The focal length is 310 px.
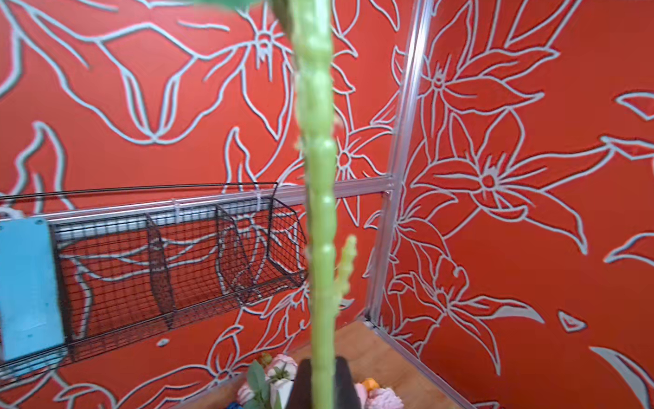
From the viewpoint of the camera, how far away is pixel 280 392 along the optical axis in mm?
590

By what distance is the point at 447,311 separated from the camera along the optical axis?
0.795m

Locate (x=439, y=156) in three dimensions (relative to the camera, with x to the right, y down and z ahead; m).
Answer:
(0.270, -0.108, 0.756)

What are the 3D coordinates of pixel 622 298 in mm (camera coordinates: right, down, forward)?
(490, 145, 535)

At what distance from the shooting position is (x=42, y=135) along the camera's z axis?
0.390 meters

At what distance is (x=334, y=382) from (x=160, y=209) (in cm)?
47.9

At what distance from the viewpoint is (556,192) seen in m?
0.585

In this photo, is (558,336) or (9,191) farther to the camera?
(558,336)

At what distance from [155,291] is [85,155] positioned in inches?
9.46

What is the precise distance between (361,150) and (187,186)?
0.411 metres

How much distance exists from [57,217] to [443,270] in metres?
0.764

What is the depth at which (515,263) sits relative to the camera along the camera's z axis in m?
0.657

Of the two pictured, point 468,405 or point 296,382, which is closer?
point 296,382

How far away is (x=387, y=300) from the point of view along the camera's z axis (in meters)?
0.951

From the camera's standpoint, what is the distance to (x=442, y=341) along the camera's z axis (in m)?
0.816

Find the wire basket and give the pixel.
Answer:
[108,276]

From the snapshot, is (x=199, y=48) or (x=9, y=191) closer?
(x=9, y=191)

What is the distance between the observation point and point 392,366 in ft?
2.574
